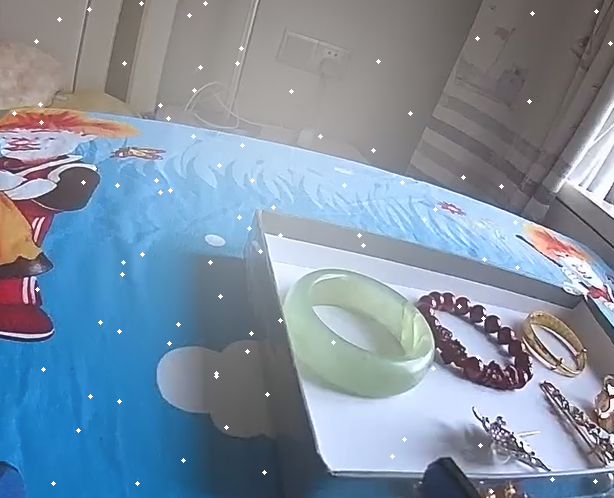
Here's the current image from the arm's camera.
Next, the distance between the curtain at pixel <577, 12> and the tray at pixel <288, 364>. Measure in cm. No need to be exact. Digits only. 100
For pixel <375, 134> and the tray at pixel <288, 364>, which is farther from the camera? pixel <375, 134>
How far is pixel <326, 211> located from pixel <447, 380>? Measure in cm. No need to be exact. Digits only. 18
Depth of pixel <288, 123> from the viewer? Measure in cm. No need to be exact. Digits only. 121
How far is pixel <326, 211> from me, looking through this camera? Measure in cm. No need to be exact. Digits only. 38
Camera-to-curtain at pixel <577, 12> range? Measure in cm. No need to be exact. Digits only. 79
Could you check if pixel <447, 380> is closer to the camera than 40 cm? yes
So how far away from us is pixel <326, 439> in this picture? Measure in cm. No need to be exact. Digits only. 18
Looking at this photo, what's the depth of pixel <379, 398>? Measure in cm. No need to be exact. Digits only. 21
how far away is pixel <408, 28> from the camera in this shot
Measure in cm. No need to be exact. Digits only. 115
